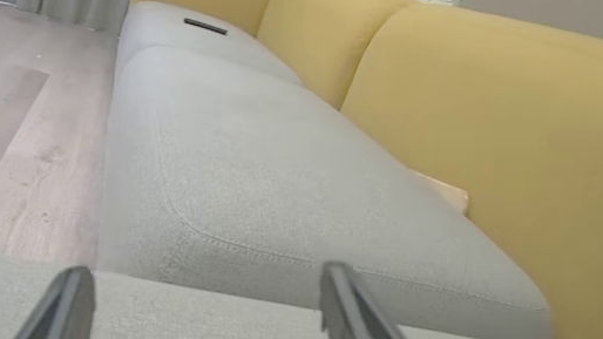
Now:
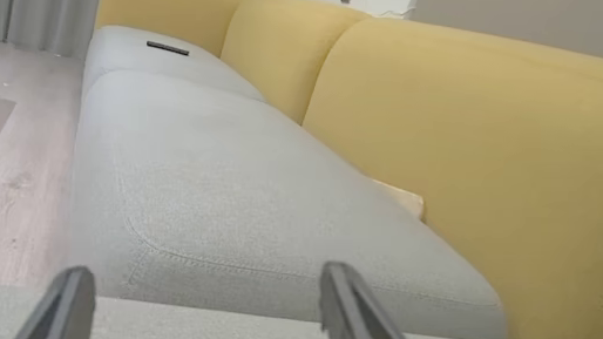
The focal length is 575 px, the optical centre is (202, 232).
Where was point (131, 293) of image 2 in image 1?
[171, 278]
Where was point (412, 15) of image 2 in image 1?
[462, 3]
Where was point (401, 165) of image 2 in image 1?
[445, 158]
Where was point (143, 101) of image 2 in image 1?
[183, 79]
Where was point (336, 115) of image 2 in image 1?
[377, 103]
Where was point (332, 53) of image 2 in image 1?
[376, 38]
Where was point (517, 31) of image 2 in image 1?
[574, 24]
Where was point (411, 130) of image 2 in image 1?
[458, 122]
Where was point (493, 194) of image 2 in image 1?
[545, 193]
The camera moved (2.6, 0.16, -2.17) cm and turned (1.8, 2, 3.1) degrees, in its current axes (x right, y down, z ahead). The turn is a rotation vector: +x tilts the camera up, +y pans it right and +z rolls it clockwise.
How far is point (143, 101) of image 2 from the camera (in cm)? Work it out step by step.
Match in image 1: (183, 79)
Lens distortion: small
With the camera's turn undone = (183, 79) rotated by (-1.8, -2, -3.1) degrees = (155, 100)
Parallax in x = 155 - 143 = 12 px
Pixels from centre = 155 - 202 = -47 px
Depth = (focal length * move right - pixels from centre * move ahead) / parallax = (575 * 2.6 - (-47) * (-2.17)) / 12 = (1495 - 101.99) / 12 = 1393.01 / 12 = 116.1 cm
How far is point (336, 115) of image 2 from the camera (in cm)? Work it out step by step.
Match in image 1: (377, 103)
Lens distortion: small
With the camera's turn undone = (377, 103) rotated by (-1.8, -2, -3.1) degrees = (348, 114)
Parallax in x = 348 - 336 = 12 px
Pixels from centre = 348 - 202 = 146 px
Depth = (focal length * move right - pixels from centre * move ahead) / parallax = (575 * 2.6 - 146 * (-2.17)) / 12 = (1495 - (-316.82)) / 12 = 1811.82 / 12 = 151.0 cm
